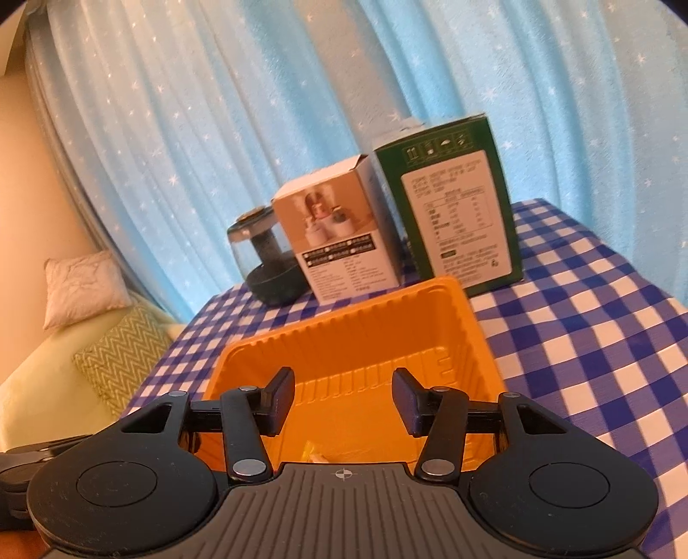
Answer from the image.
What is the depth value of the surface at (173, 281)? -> 48.7 inches
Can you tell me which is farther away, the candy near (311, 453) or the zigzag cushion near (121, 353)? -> the zigzag cushion
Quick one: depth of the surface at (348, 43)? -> 17.5 inches
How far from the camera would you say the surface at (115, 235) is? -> 46.1 inches
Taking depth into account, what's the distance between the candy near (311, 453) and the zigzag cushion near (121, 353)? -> 44.2 inches
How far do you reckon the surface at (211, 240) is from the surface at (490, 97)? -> 35.4 inches
